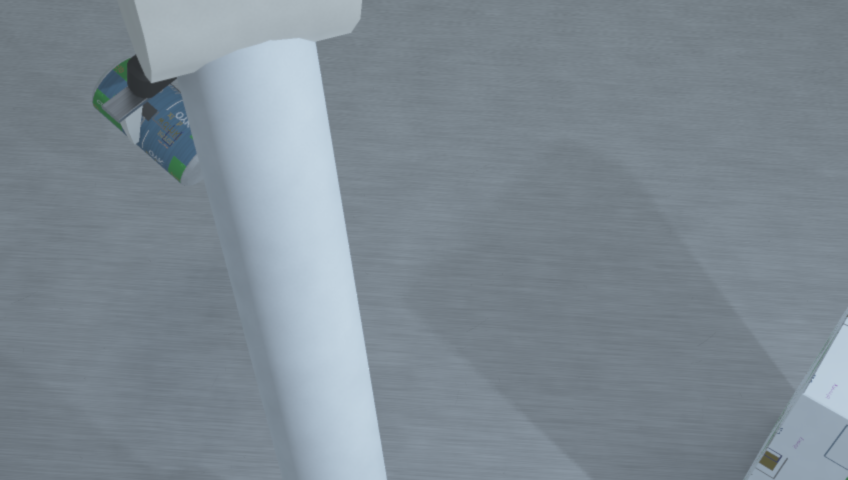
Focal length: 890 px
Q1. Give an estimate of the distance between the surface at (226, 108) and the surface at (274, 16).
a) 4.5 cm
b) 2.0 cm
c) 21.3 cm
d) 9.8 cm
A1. a)

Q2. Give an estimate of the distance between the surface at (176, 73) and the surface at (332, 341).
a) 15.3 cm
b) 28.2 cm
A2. a)

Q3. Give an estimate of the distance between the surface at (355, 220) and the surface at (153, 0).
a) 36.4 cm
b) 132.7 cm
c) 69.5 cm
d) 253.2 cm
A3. c)

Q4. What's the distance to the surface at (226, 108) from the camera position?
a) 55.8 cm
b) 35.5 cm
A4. b)

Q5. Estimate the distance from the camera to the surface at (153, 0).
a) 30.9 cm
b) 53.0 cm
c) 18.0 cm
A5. a)

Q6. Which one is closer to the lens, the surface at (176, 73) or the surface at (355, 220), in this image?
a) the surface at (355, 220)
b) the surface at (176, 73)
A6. b)

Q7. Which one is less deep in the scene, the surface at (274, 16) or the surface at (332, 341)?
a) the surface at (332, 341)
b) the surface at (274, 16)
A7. b)

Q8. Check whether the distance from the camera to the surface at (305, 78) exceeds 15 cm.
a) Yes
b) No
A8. a)

